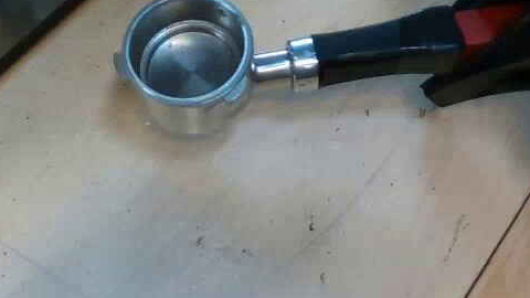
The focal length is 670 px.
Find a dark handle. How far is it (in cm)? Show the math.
Position in the image: (423, 42)
Edge pixels: (317, 57), (462, 36)
Size in pixels = √((462 - 317)² + (57 - 36)²) = 147 px
Actual size ≈ 6.9 cm
Depth = focal length · actual size / size in pixels = 670 · 6.9 / 147 = 31.4 cm
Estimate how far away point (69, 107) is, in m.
0.345
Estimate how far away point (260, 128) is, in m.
0.357
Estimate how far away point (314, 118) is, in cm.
36.4
